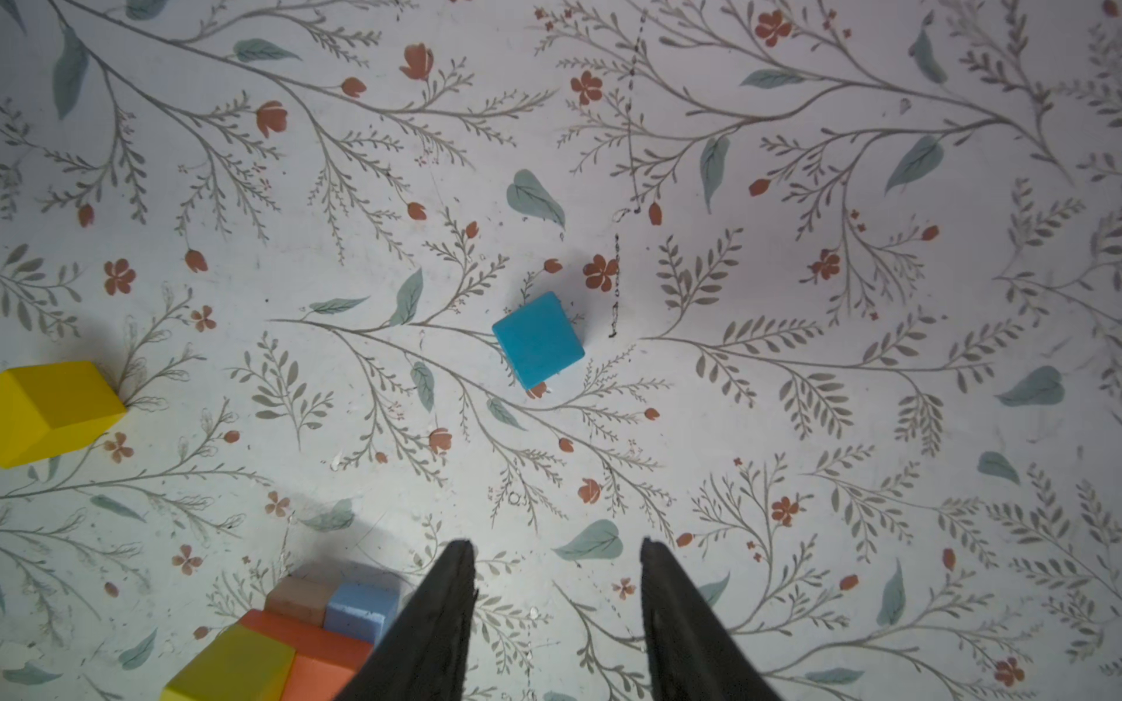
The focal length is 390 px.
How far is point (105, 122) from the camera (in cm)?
18.8
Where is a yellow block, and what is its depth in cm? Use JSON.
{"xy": [239, 670], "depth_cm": 15.1}
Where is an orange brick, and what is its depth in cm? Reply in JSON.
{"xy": [333, 655], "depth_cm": 17.1}
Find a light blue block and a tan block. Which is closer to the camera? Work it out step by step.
Light blue block: at (539, 342), depth ≈ 16.2 cm
Tan block: at (298, 600), depth ≈ 18.6 cm
Depths: 16.2 < 18.6
Closer to the camera: light blue block
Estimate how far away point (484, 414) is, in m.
0.19
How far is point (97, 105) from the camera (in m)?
0.19
